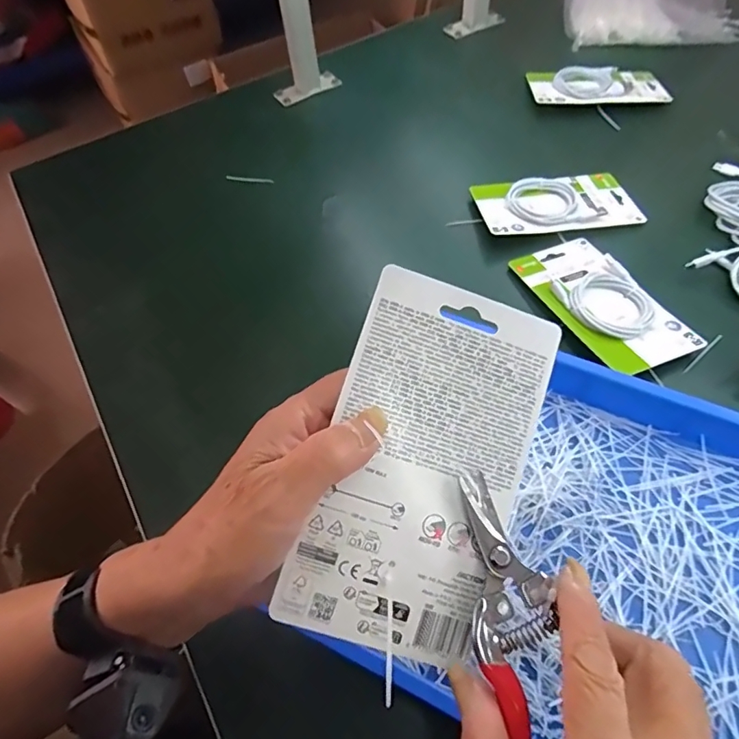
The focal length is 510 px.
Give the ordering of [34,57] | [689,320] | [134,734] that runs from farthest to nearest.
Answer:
[34,57], [689,320], [134,734]

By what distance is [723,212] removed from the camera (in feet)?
1.803

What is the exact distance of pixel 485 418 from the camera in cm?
25.8

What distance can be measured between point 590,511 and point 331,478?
257 millimetres

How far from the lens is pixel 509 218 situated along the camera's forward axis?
56.2 cm

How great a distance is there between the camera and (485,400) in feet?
0.849

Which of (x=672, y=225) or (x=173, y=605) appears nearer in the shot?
(x=173, y=605)

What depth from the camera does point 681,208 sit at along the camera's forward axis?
57.0 cm

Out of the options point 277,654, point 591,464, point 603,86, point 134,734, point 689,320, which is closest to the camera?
point 134,734

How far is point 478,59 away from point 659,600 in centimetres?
72.0

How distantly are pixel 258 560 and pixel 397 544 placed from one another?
0.067 meters

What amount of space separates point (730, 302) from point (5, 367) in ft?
5.919

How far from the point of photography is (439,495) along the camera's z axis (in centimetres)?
25.2

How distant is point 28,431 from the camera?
1535 mm

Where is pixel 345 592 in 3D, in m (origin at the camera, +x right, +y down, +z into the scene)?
(-0.012, 0.106, 0.244)

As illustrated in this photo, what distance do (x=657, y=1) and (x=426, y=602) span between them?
0.887 m

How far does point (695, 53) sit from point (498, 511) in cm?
76.5

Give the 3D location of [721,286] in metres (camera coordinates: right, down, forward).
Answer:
(0.350, -0.083, 0.508)

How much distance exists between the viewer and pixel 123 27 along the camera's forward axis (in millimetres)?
1470

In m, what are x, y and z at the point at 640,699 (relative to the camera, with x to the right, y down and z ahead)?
(0.108, 0.131, 0.203)

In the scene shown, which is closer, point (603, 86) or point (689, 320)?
point (689, 320)

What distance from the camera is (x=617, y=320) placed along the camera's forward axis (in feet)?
1.598
